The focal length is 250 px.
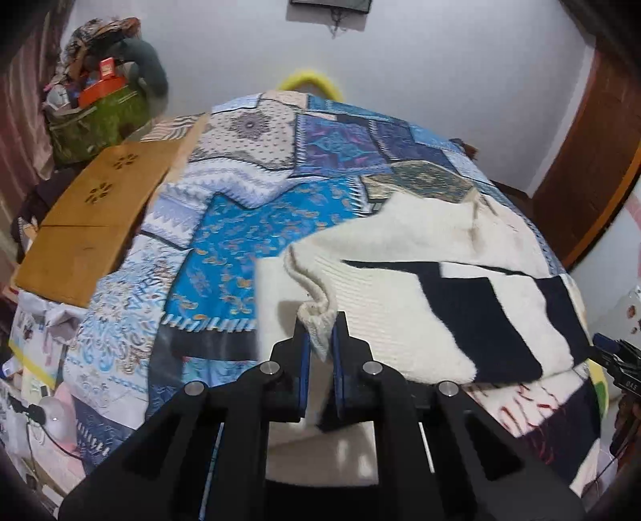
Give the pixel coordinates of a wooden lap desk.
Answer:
[92, 217]

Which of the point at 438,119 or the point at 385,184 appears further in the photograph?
the point at 438,119

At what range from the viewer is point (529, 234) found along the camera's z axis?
0.326 m

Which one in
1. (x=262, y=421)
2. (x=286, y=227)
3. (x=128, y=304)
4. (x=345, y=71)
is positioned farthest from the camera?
(x=345, y=71)

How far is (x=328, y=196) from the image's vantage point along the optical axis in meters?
0.328

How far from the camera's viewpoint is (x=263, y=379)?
69 mm

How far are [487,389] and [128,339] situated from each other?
31.4cm

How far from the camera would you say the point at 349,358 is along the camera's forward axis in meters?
0.081

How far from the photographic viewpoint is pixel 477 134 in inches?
53.38

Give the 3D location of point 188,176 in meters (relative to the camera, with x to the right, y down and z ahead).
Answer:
(-0.243, -0.150, 0.386)

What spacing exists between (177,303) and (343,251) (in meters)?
0.182

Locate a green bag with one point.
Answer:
(96, 120)

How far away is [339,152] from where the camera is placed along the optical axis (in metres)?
0.484

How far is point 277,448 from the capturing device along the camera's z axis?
4.45 inches

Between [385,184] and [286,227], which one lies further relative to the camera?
[385,184]

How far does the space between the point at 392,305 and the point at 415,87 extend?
1.530 meters

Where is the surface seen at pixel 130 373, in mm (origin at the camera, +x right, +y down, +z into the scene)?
(-187, 113, 167)

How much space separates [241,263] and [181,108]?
4.830ft

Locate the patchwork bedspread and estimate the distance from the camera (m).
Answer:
(240, 225), 0.369 m

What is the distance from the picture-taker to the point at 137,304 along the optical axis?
20.2cm
